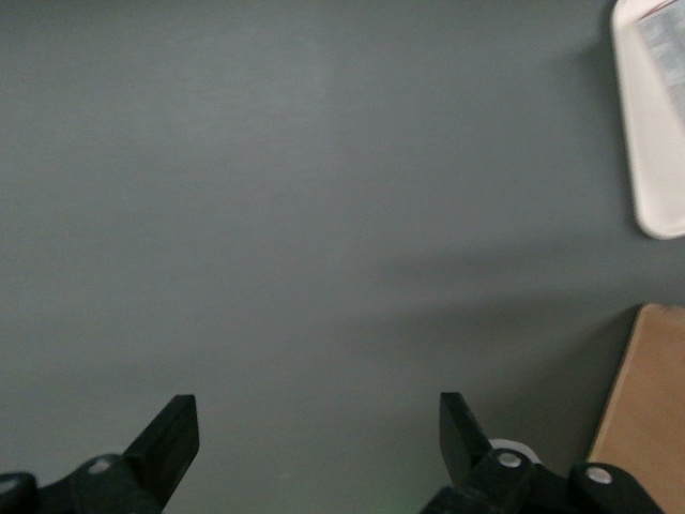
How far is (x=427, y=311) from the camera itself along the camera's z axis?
0.50m

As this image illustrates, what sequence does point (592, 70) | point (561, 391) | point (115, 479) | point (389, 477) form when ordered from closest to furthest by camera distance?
1. point (115, 479)
2. point (592, 70)
3. point (561, 391)
4. point (389, 477)

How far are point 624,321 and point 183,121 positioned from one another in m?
0.56

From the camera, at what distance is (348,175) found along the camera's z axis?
46.6 cm

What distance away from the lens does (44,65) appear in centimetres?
45.3

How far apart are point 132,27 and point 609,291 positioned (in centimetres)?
61.0

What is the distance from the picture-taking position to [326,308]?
1.654 ft

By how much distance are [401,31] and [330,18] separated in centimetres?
7.6

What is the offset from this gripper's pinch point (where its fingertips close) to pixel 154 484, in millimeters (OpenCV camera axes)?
(-42, 10, -47)

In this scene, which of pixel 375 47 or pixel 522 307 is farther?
pixel 522 307

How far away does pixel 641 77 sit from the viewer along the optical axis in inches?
16.74

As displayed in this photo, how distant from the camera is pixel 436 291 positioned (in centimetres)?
49.3

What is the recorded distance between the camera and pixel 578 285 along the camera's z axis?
1.587ft

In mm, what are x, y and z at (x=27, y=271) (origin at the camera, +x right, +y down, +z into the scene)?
(-393, 11, 510)

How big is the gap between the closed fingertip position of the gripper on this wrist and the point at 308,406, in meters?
0.40

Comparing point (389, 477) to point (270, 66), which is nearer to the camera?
point (270, 66)

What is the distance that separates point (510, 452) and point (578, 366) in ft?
1.57

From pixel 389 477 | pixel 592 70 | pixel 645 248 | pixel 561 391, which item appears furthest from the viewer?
pixel 389 477

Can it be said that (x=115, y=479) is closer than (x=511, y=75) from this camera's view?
Yes

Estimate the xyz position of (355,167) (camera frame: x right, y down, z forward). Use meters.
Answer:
(0.012, -0.106, 0.463)

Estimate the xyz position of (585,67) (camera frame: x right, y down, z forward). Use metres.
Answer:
(0.250, -0.202, 0.428)

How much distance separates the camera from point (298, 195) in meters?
0.47

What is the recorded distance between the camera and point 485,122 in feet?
1.46

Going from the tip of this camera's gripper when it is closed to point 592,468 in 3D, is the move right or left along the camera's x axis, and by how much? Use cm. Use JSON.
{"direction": "right", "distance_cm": 6.9}

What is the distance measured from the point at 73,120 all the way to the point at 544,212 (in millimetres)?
541

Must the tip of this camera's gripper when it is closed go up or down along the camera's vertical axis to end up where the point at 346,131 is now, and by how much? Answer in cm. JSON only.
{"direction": "up", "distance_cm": 19.6}

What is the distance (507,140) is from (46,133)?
517mm
